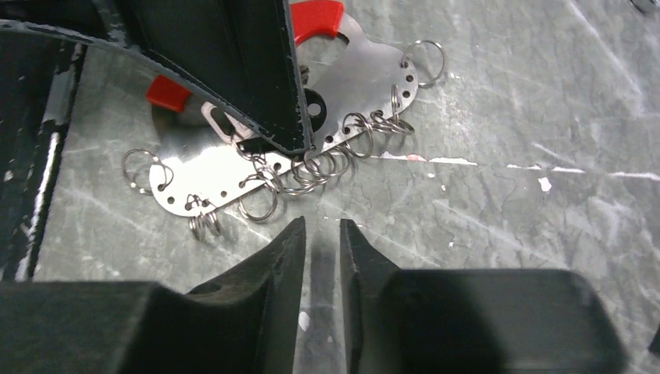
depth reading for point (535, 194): 18 cm
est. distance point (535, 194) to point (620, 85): 8 cm
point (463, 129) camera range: 18 cm
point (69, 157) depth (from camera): 18 cm
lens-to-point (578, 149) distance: 18 cm
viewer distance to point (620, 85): 19 cm
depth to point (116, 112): 18 cm
